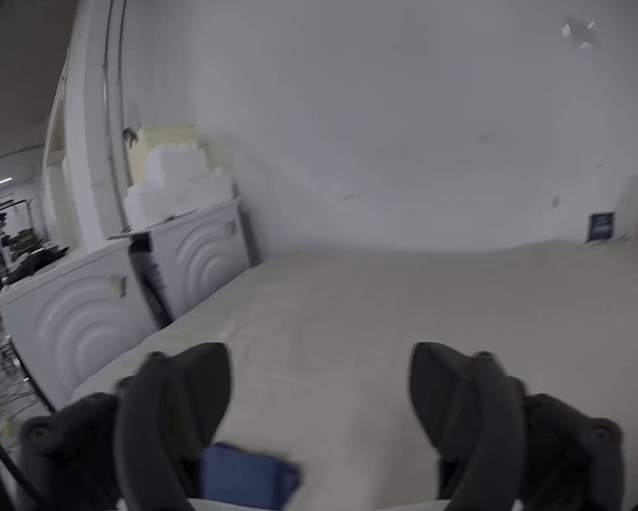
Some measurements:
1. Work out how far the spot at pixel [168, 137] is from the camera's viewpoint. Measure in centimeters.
approximately 106.6 cm
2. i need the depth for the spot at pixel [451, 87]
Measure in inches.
approximately 29.8 in
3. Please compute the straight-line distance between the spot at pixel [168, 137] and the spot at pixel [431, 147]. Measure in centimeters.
approximately 131.1 cm
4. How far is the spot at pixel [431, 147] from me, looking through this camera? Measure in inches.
approximately 35.4 in
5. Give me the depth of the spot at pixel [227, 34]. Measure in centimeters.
approximately 101.6 cm
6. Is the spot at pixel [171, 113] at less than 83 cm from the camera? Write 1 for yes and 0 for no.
0
